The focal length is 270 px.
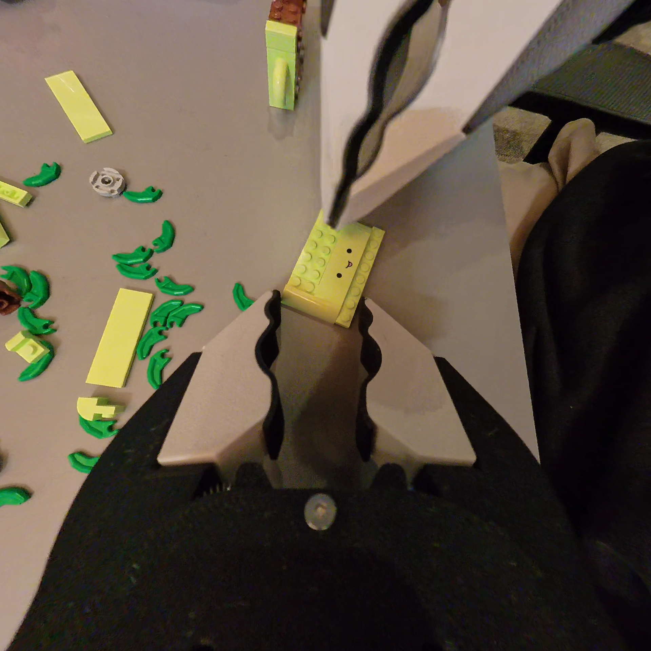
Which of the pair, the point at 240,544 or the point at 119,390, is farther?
the point at 119,390

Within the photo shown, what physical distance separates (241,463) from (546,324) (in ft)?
0.615

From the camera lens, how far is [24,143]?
153 millimetres

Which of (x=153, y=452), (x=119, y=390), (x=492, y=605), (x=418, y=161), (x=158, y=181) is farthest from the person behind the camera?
(x=158, y=181)

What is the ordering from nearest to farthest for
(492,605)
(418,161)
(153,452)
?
(492,605) < (153,452) < (418,161)

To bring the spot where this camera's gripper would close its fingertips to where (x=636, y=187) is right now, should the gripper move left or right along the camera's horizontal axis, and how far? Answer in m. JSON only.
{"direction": "right", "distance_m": 0.201}

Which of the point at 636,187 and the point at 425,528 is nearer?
the point at 425,528

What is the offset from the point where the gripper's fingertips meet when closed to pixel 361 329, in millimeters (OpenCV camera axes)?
(18, 16, -18)

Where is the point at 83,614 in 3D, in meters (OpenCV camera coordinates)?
(-0.035, 0.041, 0.039)

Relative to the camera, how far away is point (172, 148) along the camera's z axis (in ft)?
0.541

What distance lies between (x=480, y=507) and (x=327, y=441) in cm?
9.3

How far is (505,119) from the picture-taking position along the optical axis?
118.3 centimetres

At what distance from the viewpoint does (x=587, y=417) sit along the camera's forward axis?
142mm

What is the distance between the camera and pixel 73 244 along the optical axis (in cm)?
14.4

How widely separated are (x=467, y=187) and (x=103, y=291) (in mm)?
231

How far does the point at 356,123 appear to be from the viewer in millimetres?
102

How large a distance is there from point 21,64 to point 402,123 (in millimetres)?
236

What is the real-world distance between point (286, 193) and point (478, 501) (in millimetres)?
172

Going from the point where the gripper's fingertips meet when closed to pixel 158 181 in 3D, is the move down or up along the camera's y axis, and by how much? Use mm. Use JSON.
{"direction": "up", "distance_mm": 69}

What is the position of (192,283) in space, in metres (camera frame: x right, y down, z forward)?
(-0.072, -0.023, 0.148)

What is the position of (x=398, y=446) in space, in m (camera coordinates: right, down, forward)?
(0.018, 0.029, 0.066)

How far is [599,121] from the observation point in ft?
0.873

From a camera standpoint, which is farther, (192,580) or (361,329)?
(361,329)

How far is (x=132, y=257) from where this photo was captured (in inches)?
5.68

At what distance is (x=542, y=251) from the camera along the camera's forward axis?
0.617 ft

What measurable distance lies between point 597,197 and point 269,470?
26.9 cm

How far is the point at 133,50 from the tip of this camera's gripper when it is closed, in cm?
20.7
